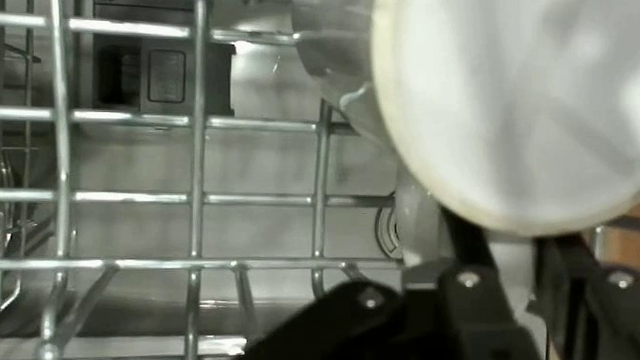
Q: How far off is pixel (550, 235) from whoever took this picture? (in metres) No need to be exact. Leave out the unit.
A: 0.15
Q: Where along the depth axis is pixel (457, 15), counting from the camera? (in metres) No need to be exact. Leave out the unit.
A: 0.12
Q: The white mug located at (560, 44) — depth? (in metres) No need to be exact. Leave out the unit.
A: 0.13
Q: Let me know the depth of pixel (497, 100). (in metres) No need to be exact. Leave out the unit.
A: 0.13
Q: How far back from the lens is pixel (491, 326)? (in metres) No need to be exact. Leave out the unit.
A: 0.10
